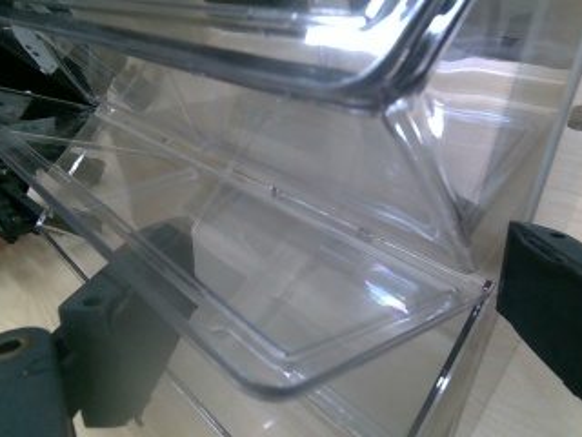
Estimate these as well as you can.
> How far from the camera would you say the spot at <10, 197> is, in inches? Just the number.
13.2
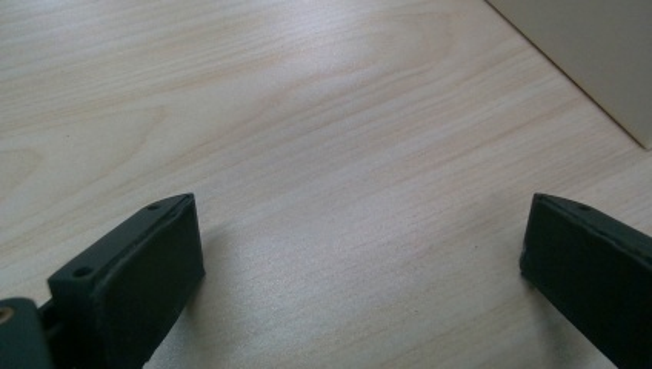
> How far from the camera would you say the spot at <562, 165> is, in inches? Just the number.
5.2
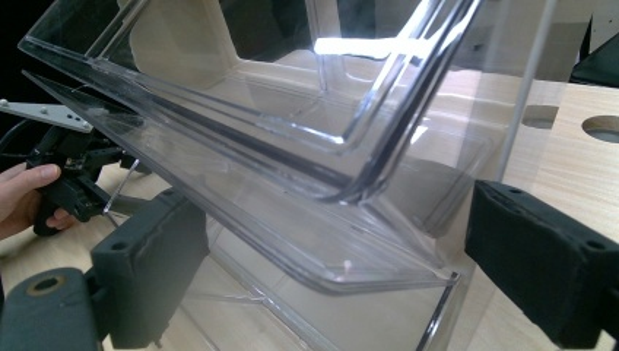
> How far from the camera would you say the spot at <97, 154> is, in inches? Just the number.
15.2
